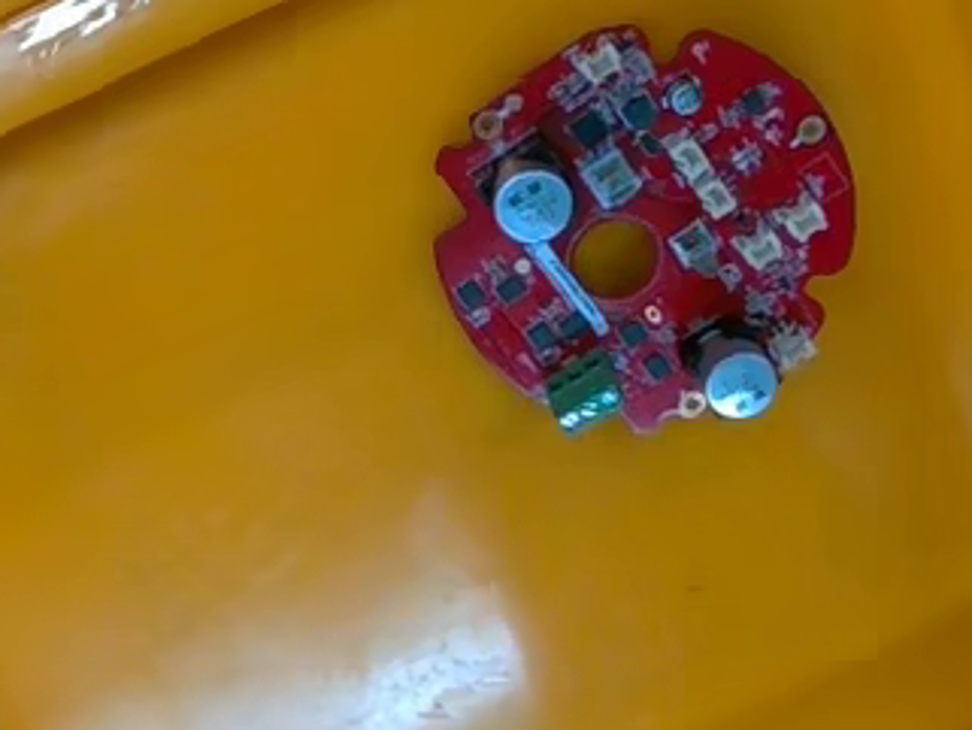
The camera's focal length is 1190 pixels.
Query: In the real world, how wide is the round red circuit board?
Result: I'd say 9.0 centimetres.
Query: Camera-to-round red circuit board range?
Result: 25.5 centimetres.
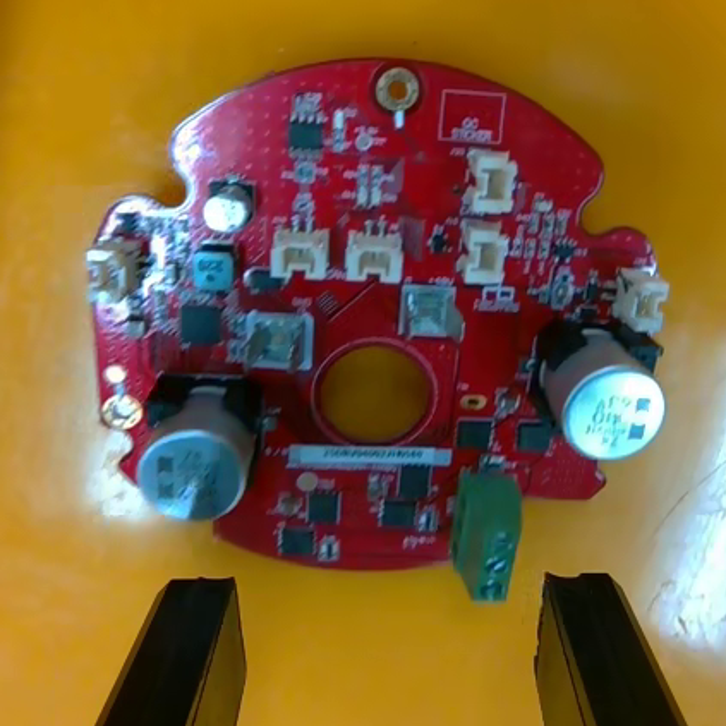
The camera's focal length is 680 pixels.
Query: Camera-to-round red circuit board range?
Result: 11.0 centimetres.
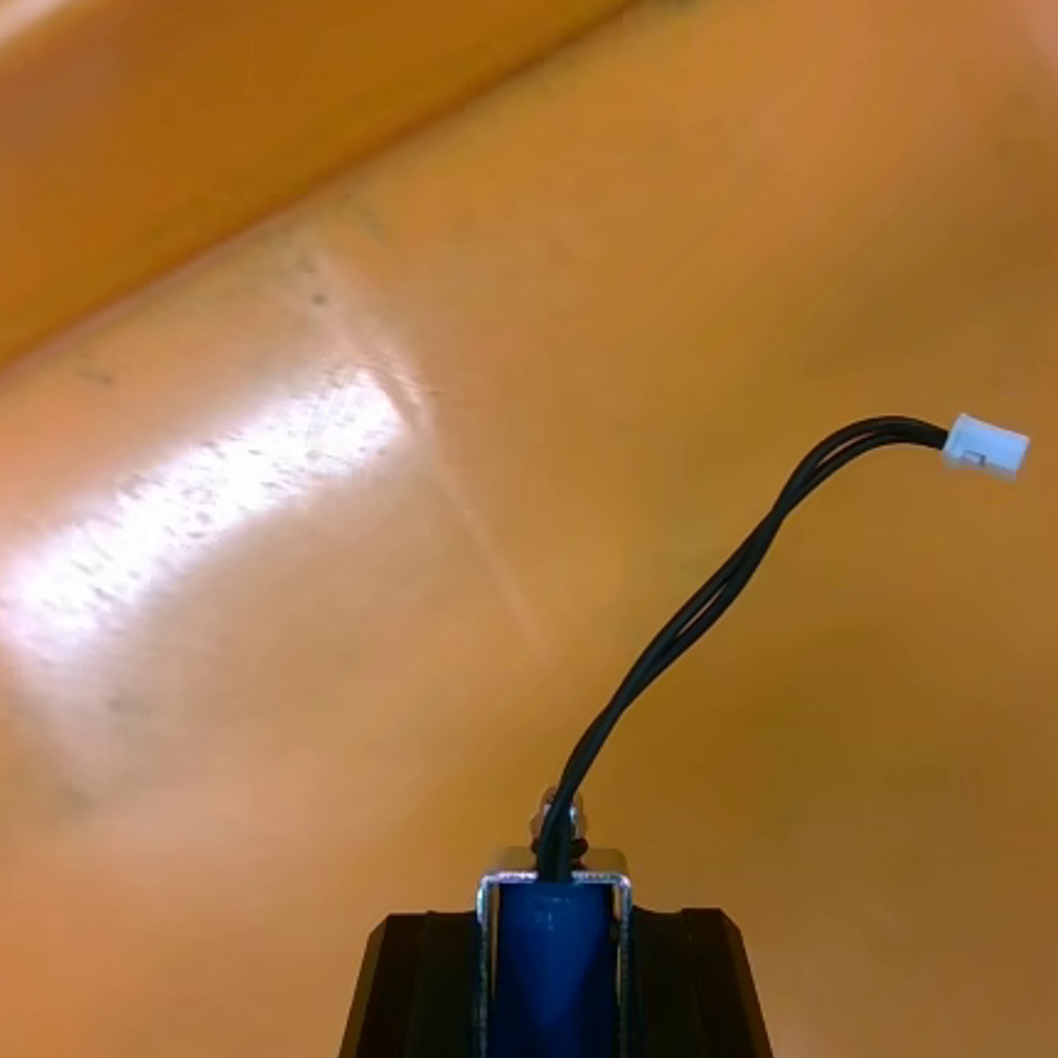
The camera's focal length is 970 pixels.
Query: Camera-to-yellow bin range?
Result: 15.9 centimetres.
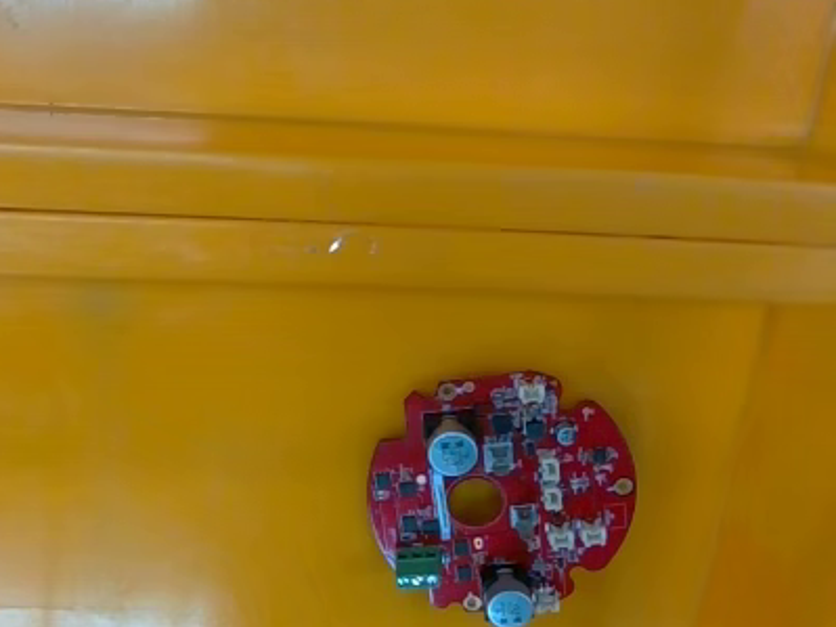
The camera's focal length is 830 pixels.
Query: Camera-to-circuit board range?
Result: 28.9 centimetres.
